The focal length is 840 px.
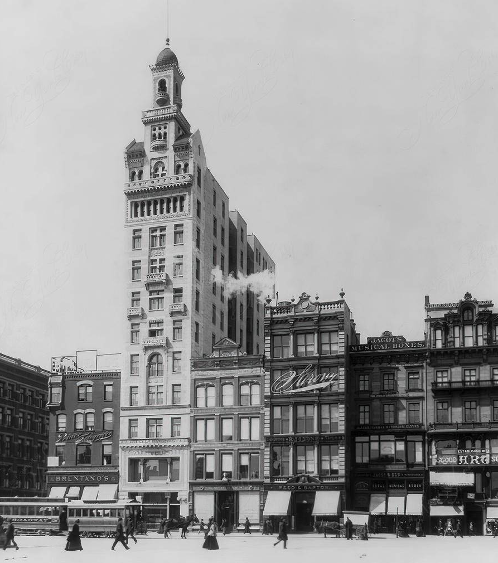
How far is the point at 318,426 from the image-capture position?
244 ft

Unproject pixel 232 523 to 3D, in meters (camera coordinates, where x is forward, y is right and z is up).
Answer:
(76.05, -1.47, -21.93)

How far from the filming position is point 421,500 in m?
70.1

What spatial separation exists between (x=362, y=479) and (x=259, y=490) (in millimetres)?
9505

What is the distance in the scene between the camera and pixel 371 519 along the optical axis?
232ft

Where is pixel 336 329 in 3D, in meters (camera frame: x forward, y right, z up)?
(76.19, 7.93, -4.37)

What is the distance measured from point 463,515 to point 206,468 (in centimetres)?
2390

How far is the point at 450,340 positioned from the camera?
74.6 meters

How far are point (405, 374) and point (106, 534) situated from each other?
29655 mm

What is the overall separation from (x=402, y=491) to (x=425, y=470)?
8.89ft

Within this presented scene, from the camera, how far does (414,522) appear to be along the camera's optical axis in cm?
6973

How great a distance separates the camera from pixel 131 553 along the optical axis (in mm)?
41897

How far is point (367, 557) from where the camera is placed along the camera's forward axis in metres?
40.1

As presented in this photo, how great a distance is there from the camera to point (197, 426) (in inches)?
3135

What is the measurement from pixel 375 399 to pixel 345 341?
5.86 m

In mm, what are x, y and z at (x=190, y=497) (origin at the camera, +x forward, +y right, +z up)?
(78355, -5472, -20200)

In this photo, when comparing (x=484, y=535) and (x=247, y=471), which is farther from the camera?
(x=247, y=471)

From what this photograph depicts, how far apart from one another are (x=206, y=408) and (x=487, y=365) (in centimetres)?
2602

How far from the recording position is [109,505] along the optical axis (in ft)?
207

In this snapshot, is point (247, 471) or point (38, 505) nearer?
point (38, 505)
